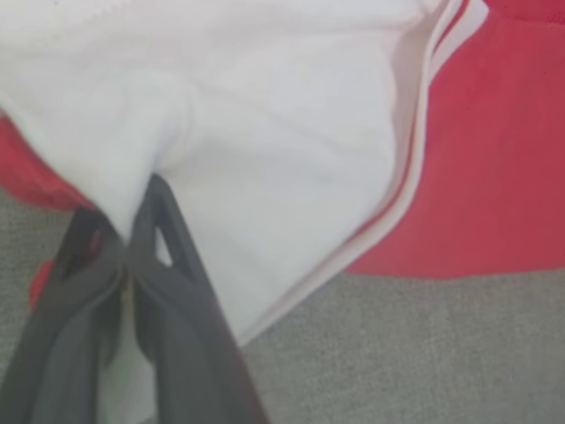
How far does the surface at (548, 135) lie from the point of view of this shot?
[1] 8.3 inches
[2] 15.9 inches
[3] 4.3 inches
1
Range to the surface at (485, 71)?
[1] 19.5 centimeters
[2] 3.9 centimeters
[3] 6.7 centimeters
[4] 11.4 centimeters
1
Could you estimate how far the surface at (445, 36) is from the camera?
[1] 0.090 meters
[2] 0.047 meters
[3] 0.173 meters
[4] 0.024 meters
3
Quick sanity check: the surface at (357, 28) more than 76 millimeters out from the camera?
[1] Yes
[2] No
1
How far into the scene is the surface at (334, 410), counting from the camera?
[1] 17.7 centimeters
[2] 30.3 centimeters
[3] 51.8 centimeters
1
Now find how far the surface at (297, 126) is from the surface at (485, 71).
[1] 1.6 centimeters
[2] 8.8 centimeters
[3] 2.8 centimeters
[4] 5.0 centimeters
2
